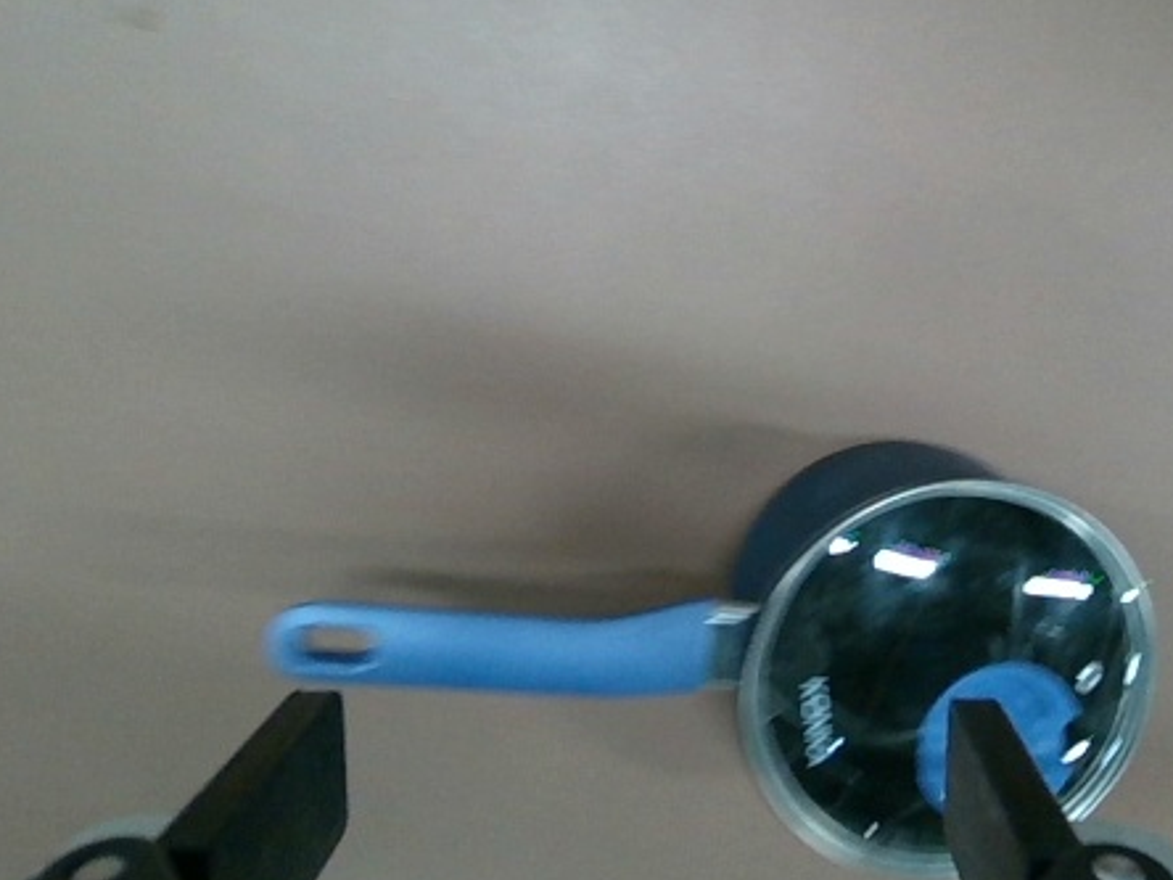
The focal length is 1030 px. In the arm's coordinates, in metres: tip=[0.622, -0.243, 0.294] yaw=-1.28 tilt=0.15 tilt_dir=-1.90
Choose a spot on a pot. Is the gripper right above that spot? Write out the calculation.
Pot: pixel (907, 582)
Spot straight below the gripper: (607, 350)
Error right in the picture ~ 0.118 m
Error up in the picture ~ -0.087 m
Picture right, in the arm's axes = (cos(yaw), sin(yaw)) = (cos(-1.28), sin(-1.28)) = (0.287, -0.958)
Picture up, in the arm's axes = (-sin(yaw), cos(yaw)) = (0.958, 0.287)
Move = error right * picture right + error up * picture up = 0.118 * (0.287, -0.958) + (-0.087) * (0.958, 0.287) = (-0.049, -0.138) m
Target = tip + move = (0.622, -0.243) + (-0.049, -0.138) = (0.573, -0.381) m
Length of the move = sqrt((-0.049)**2 + (-0.138)**2) = 0.146 m
Lined up (within 0.02 m)? 0.146 >= 0.02, so no
